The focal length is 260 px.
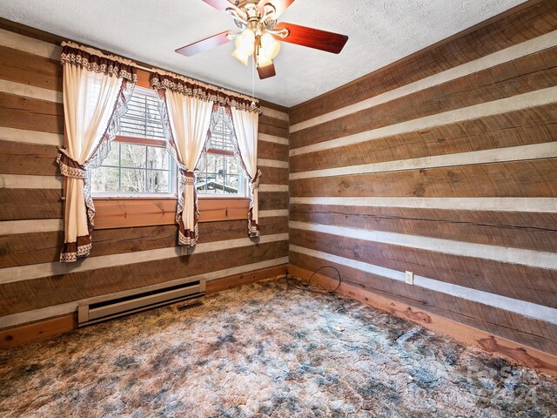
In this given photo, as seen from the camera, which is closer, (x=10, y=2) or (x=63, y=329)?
(x=10, y=2)

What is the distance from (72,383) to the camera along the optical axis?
162 cm

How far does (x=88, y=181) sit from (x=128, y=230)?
0.56m

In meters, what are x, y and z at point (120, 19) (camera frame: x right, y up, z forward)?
(-1.21, 1.45, 1.96)

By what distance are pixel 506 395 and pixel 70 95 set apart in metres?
3.79

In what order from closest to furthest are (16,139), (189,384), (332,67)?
(189,384) → (16,139) → (332,67)

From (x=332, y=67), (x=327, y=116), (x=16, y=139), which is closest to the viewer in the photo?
(x=16, y=139)

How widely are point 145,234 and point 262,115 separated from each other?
6.94ft

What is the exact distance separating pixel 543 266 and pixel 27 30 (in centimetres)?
424

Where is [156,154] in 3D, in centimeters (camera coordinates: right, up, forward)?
(-132, 59, 276)

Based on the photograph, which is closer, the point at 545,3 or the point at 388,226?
the point at 545,3

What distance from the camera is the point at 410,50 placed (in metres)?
2.32

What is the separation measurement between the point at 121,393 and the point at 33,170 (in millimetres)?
1850

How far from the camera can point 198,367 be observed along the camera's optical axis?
178 centimetres

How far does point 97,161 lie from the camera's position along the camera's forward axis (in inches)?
90.7

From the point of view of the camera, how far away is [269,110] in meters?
3.59

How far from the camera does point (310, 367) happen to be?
178cm

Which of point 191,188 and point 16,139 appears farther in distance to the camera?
point 191,188

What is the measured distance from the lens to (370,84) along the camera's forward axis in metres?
2.77

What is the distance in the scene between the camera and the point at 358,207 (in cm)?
292

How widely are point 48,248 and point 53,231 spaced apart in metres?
0.15

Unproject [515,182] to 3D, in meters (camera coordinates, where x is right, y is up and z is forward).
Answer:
(1.71, 0.19, 1.85)

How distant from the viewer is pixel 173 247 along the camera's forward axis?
9.21 feet
